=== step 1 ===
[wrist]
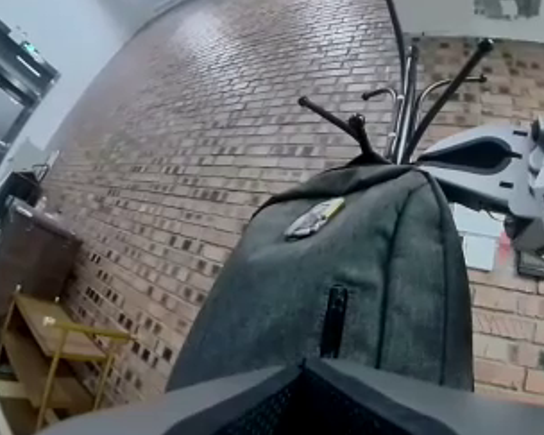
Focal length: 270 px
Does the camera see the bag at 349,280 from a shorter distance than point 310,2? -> yes
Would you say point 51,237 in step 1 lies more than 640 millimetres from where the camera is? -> yes
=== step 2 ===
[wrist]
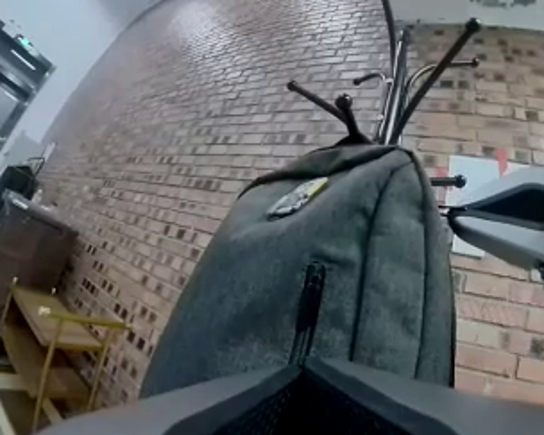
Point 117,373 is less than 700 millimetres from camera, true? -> no
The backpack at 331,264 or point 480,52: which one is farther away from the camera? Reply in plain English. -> Of the backpack at 331,264 and point 480,52, the one with the larger depth is point 480,52.
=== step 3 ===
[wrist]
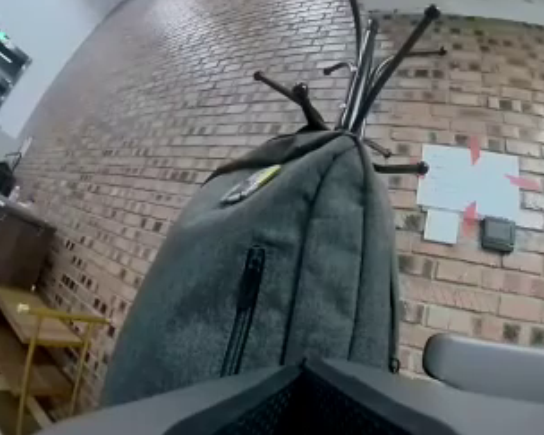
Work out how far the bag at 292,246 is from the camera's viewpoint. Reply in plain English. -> Seen from the camera, the bag at 292,246 lies at a depth of 189 millimetres.
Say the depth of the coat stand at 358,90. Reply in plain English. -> The coat stand at 358,90 sits 411 millimetres from the camera.
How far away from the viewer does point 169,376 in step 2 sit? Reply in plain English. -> Point 169,376 in step 2 appears at a camera distance of 193 millimetres.
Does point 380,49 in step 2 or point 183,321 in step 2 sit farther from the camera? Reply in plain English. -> Between point 380,49 in step 2 and point 183,321 in step 2, the object deeper in the scene is point 380,49 in step 2.
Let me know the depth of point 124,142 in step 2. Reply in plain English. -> The camera sees point 124,142 in step 2 at a depth of 1695 millimetres.
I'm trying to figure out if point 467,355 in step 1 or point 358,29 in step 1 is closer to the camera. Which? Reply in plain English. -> Weighing point 467,355 in step 1 against point 358,29 in step 1 for camera distance, the nearer is point 467,355 in step 1.
